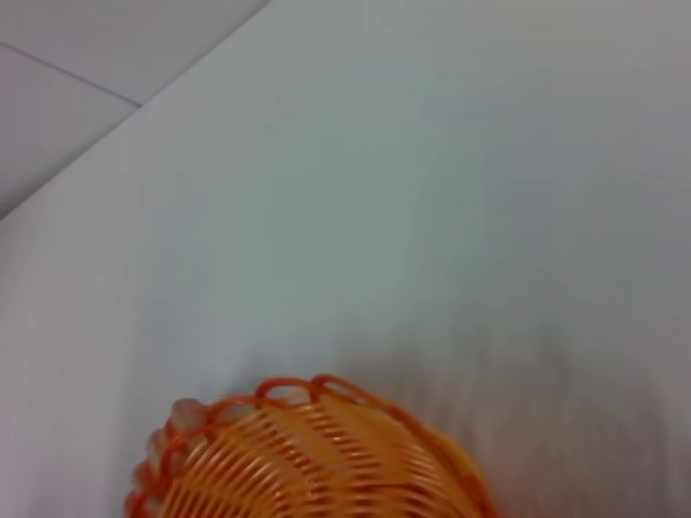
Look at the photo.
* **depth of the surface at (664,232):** 19.2 centimetres
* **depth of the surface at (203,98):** 44.6 centimetres
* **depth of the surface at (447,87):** 27.5 centimetres
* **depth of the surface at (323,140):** 33.2 centimetres
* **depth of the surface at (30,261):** 63.3 centimetres
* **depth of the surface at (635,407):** 18.6 centimetres
